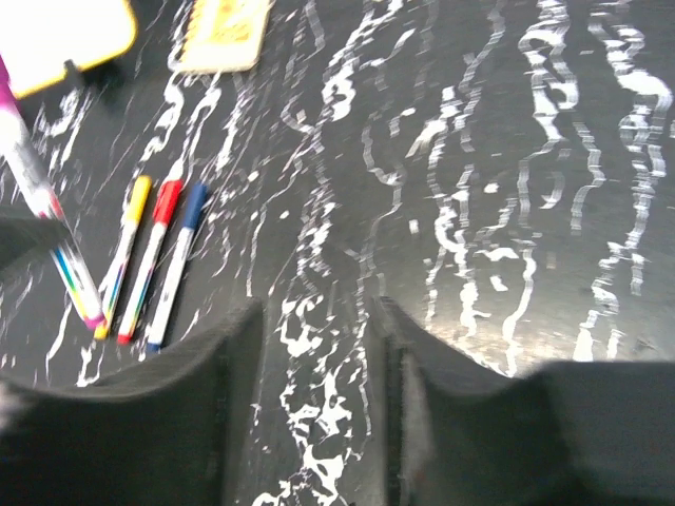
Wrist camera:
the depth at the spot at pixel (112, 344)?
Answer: 34.1 cm
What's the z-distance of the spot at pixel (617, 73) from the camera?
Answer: 28.5 cm
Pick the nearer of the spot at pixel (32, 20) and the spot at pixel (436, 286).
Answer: The spot at pixel (436, 286)
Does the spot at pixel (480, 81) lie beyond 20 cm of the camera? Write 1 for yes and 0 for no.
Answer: 1
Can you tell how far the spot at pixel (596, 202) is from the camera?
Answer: 26.5 cm
